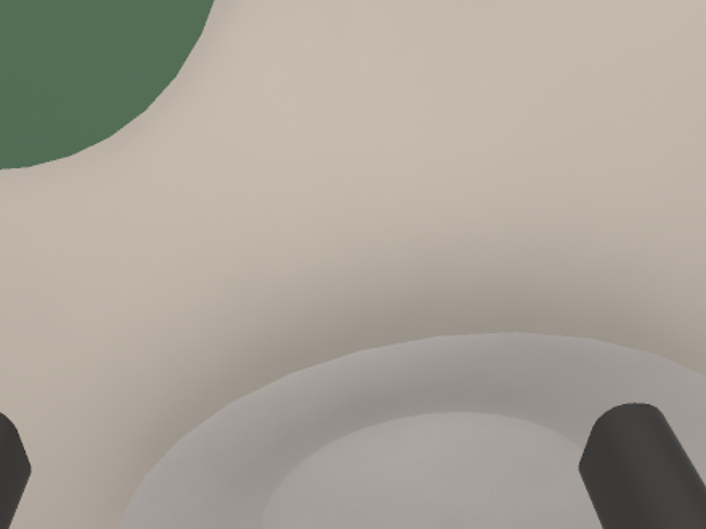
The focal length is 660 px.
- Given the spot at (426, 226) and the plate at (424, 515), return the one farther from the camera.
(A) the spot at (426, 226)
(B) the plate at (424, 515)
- B
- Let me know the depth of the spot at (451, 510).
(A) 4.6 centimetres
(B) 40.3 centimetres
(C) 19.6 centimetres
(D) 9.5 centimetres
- C
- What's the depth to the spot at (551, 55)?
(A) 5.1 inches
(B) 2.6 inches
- A
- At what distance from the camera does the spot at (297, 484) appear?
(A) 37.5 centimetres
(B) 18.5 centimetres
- B
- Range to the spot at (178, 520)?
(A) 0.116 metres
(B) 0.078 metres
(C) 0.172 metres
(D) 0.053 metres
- C
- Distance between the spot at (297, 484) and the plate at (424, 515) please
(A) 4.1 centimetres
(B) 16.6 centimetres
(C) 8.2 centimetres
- A
